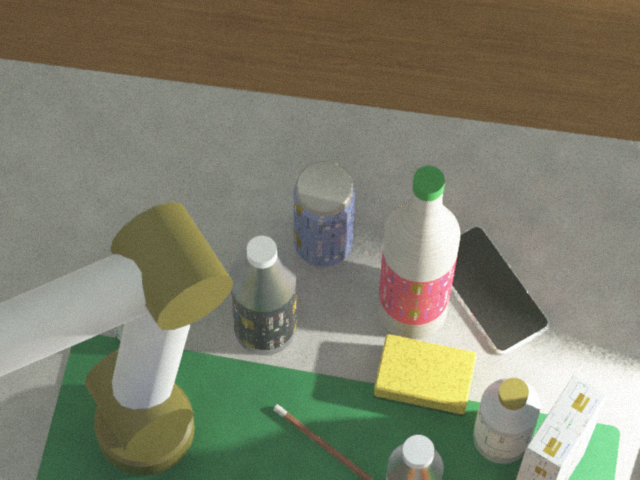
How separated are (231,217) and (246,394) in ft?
0.700

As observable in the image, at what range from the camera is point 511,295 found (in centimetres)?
204.9

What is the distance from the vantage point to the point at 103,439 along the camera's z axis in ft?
6.368

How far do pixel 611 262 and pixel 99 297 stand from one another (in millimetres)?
666

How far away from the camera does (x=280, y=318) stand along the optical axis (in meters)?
1.947

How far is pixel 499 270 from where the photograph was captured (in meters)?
2.062

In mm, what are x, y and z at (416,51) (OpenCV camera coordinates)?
(169, -330, 3278)

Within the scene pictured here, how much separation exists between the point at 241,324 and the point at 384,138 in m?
0.309

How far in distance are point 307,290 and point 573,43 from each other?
137.2 centimetres

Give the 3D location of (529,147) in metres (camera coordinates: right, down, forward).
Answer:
(0.239, -0.106, 2.139)

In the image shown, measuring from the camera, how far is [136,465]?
1.932 metres

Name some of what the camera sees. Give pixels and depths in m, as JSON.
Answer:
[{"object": "phone", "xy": [494, 294], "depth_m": 2.049}, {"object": "jar", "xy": [323, 213], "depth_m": 1.953}]

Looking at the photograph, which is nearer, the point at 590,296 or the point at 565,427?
the point at 565,427

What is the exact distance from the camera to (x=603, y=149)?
84.19 inches

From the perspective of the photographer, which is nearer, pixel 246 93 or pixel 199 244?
pixel 199 244

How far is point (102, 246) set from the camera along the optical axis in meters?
2.079

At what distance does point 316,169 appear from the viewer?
6.460 ft

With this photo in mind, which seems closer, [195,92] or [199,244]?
[199,244]
